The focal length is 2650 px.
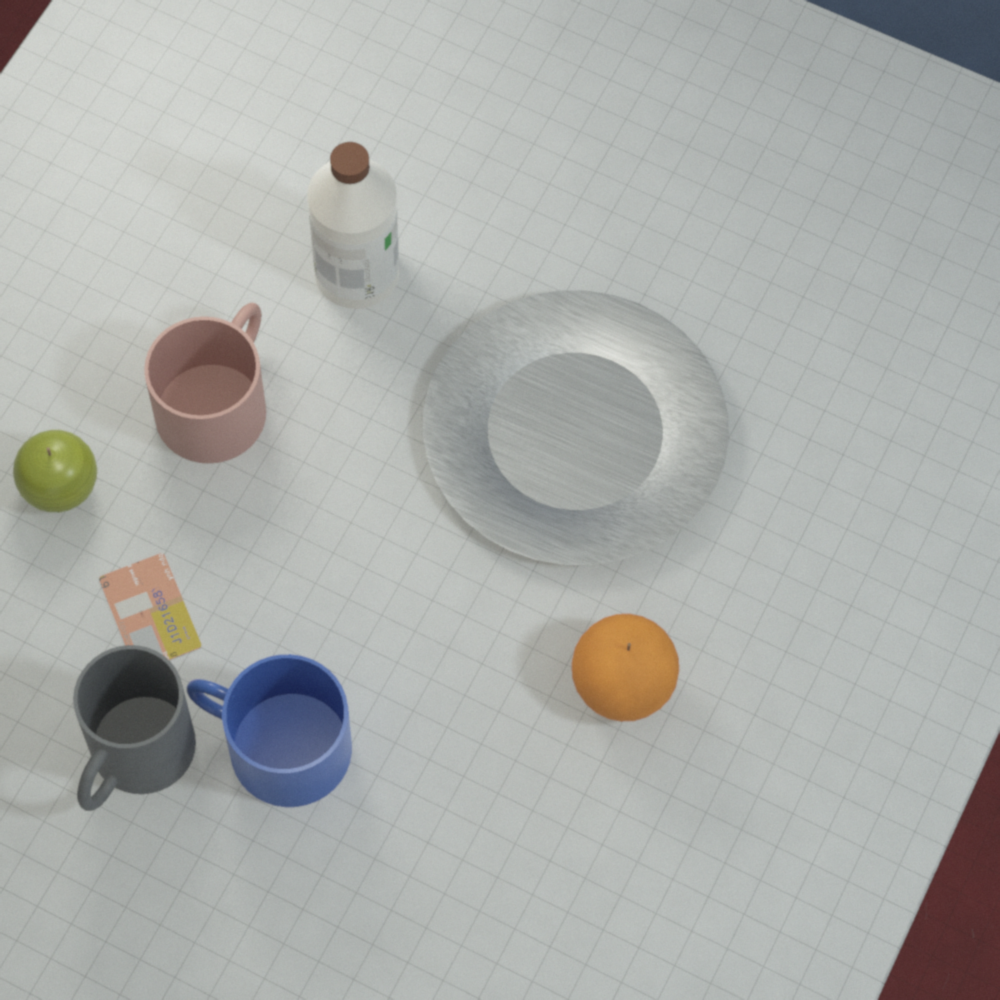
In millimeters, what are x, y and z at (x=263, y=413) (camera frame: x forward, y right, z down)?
(2094, -187, -68)

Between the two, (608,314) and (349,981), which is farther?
(608,314)

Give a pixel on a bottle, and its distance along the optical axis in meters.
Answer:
(354,228), 2.043 meters

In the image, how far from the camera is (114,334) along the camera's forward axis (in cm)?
214.1

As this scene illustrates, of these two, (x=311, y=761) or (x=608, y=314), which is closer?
(x=311, y=761)

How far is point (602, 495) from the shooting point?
2.085 m

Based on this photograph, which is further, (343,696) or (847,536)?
(847,536)

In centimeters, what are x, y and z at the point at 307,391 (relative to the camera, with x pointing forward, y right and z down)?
(212.3, -15.4, -8.7)

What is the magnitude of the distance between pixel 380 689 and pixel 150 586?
0.648 feet

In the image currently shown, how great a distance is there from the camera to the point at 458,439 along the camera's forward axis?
2095mm

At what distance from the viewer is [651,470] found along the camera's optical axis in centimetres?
209.4

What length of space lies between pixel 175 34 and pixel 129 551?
0.481 meters

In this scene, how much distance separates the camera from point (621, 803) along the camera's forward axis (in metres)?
1.983

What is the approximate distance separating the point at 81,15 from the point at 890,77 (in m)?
0.693

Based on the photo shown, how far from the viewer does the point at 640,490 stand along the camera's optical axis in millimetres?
2086

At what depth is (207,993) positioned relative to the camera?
1918mm

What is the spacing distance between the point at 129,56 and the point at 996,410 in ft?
2.578

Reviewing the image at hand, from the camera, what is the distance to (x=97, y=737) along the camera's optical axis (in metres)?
1.888
